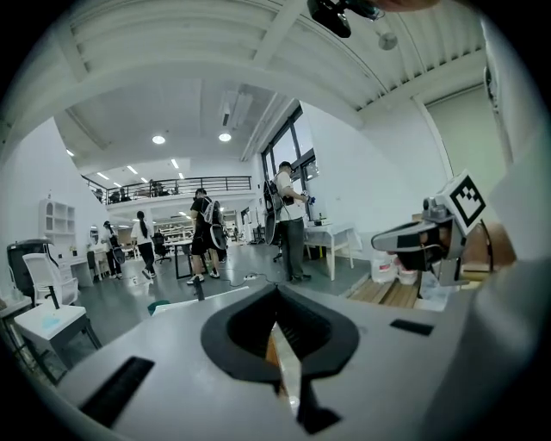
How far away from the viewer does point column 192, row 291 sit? ~1.71m
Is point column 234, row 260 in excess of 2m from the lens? yes
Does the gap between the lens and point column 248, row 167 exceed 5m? yes
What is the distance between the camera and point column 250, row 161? ~6.80m
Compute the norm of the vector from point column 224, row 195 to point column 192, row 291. ~5.20m
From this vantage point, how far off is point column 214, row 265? ~2.17m
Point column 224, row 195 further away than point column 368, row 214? yes
